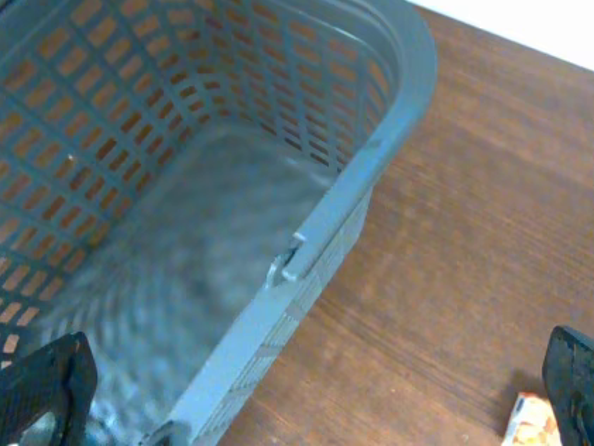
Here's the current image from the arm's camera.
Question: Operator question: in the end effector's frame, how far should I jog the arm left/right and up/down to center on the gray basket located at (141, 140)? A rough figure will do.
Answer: Left: 19 cm / down: 9 cm

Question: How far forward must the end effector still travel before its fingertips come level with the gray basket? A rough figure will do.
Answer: 39 cm

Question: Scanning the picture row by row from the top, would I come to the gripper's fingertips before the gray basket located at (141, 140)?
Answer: No

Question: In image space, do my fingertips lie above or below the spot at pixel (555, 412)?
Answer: Above

